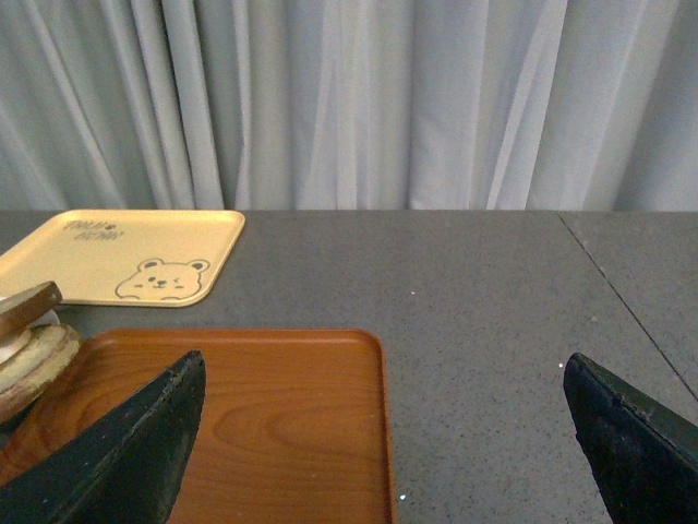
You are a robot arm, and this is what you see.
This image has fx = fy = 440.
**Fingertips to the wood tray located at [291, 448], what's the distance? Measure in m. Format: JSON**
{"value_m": 0.280}

